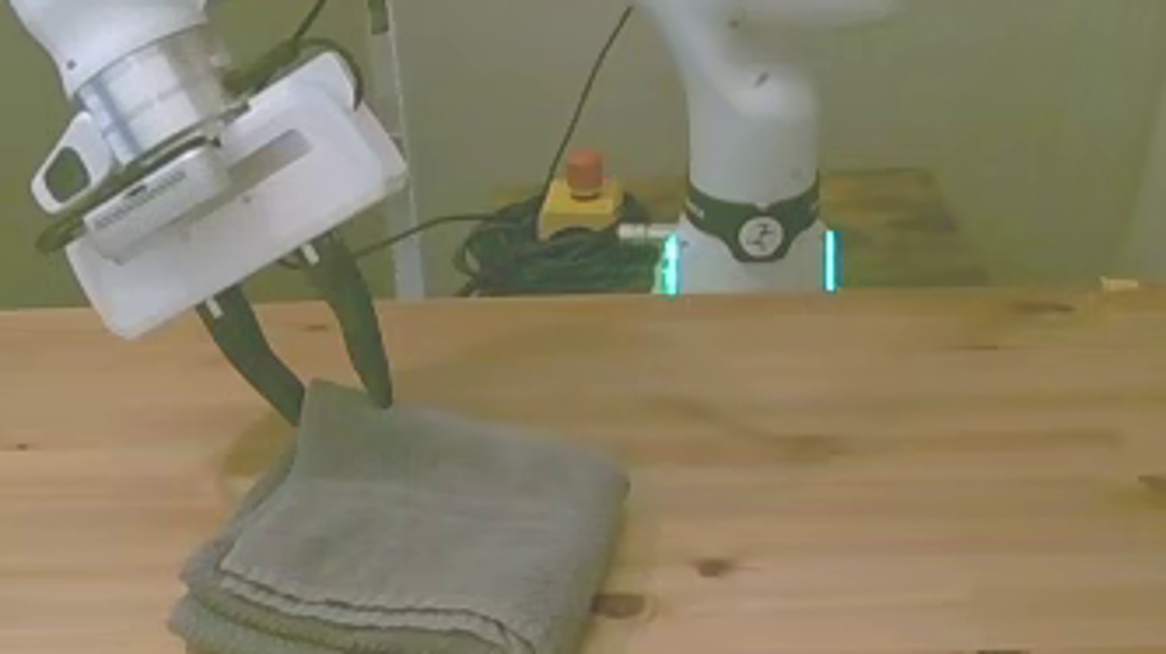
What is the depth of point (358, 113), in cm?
72.3
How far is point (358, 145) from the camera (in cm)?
71.1
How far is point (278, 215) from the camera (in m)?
0.74
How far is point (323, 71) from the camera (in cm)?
71.7
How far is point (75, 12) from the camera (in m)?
0.70
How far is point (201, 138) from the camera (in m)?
0.73
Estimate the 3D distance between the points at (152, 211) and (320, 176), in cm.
10.5
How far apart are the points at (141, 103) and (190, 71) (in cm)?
3.0
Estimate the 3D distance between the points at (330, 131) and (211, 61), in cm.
7.7
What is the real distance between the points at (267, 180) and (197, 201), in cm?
4.6
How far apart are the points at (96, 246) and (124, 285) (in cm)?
2.6
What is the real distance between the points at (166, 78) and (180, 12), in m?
0.04
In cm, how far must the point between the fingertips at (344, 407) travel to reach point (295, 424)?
3.0
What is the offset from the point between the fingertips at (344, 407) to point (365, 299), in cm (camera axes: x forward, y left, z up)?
-2.2, -1.5, 6.0
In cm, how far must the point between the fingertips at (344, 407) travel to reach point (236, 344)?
7.0
